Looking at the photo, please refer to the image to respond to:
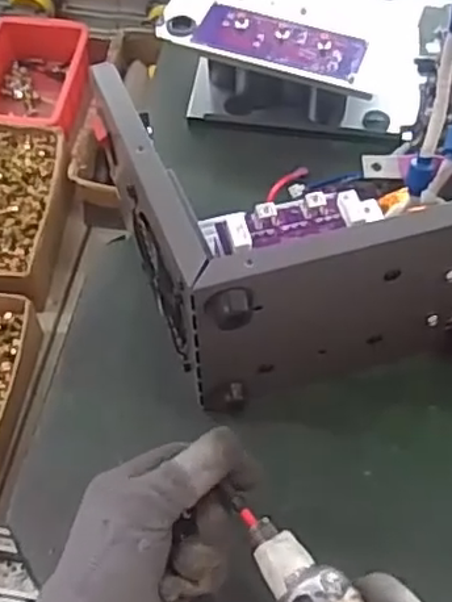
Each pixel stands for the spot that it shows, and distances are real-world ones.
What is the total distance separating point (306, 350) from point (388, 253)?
0.092 m

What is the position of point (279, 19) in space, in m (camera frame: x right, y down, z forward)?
(0.044, -0.232, 0.601)

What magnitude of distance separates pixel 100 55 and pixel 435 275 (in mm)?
472

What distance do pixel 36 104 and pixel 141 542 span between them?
1.755ft

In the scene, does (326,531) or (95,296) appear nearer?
(326,531)

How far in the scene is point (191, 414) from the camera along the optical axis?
49.0 centimetres

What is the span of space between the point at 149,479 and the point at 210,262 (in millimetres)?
113

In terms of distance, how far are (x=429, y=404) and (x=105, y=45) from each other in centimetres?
49.1

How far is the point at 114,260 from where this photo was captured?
1.810 ft

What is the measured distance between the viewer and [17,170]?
661mm

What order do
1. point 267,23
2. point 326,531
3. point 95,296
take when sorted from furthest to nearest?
point 267,23 → point 95,296 → point 326,531

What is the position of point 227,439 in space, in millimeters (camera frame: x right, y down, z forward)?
(1, 70, 376)

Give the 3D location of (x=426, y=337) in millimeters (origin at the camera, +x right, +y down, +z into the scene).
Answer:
(134, 24, 490)

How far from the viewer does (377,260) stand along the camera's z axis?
41.0 centimetres

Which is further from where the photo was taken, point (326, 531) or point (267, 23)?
point (267, 23)

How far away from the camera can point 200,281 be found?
377 millimetres

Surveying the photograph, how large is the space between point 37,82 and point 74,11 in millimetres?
99

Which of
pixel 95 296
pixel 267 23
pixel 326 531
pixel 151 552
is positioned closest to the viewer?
pixel 151 552

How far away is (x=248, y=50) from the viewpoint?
58.8 centimetres

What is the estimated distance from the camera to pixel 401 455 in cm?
47.9

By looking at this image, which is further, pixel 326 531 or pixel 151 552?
pixel 326 531

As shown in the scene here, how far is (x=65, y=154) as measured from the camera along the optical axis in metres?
0.665

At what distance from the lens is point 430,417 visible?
495mm
